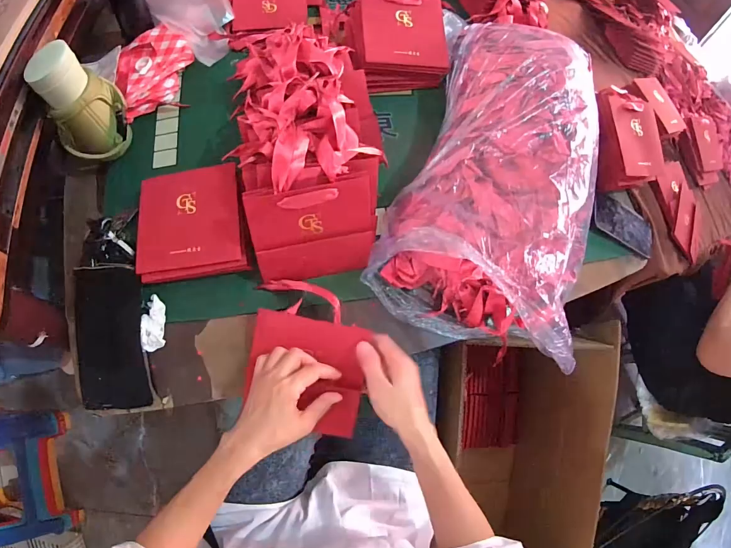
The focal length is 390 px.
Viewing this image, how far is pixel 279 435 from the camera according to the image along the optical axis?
1.240ft

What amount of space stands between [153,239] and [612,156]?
2.372ft

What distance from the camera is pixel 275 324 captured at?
1.486ft

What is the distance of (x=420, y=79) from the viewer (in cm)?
57.5

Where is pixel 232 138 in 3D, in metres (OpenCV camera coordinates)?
(-0.196, -0.202, 0.531)

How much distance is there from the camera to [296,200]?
404 mm

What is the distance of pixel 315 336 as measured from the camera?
45.5 cm

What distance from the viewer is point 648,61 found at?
74.4cm

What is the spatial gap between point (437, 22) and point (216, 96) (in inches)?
15.25

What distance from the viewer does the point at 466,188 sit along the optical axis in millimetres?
473

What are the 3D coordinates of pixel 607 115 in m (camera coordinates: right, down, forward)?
(0.422, -0.262, 0.531)

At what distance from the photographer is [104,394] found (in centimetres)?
41.5

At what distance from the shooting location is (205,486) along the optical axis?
34.2 cm

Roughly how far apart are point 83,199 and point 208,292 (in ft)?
0.910

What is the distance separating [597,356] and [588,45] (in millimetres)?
768

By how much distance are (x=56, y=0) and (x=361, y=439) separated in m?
0.796

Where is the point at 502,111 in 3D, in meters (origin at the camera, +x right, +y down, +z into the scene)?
(0.193, -0.221, 0.481)

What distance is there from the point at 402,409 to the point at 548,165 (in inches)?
14.29
